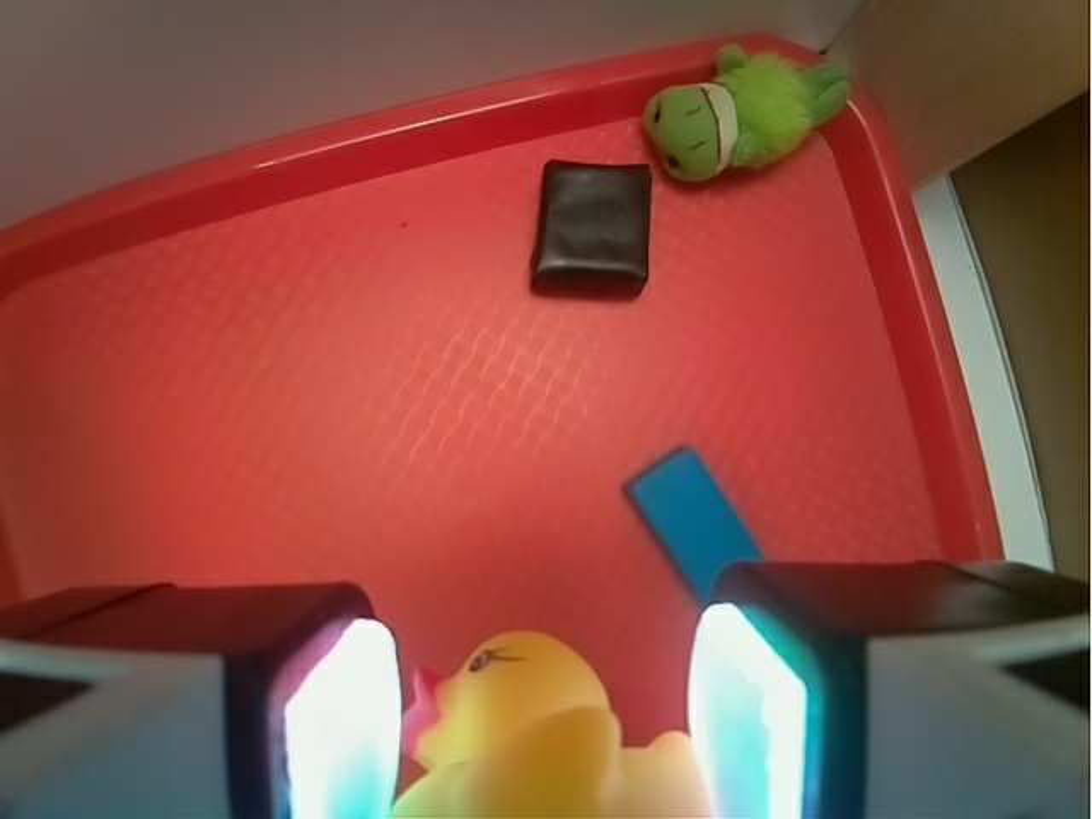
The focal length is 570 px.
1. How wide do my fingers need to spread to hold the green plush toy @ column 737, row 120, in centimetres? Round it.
4 cm.
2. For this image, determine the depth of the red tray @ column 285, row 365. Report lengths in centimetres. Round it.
23 cm.
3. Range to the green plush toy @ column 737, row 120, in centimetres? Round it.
20 cm.
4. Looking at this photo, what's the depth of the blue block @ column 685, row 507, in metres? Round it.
0.21 m.
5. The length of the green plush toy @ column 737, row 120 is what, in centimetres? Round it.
6 cm.
